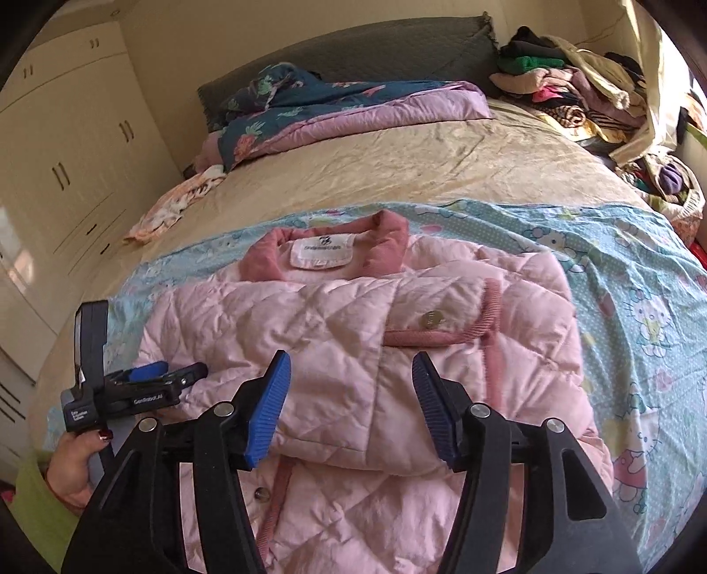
Query: Give the depth of the small floral cloth at <177, 203> relative to the camera. [cm] A rough figure will do.
Result: The small floral cloth at <177, 203> sits about 90 cm away.
Query: camera to the snap at <431, 319> distance pls
[cm] A rough figure will do.
Result: It's roughly 19 cm from the lens.
Query: From the camera's point of view, which is nearer: the spot at <144, 170> or the pink quilted jacket at <354, 336>?
Result: That would be the pink quilted jacket at <354, 336>.
Query: Out of the spot at <546, 416> and the spot at <368, 110>, which is closer in?
Result: The nearer one is the spot at <546, 416>.
Query: Tell me whether the spot at <138, 341> is closer to the camera than the spot at <289, 81>.
Result: yes
Query: distance camera the spot at <234, 117>
[cm] A rough figure will do.
Result: Looks like 117 cm.
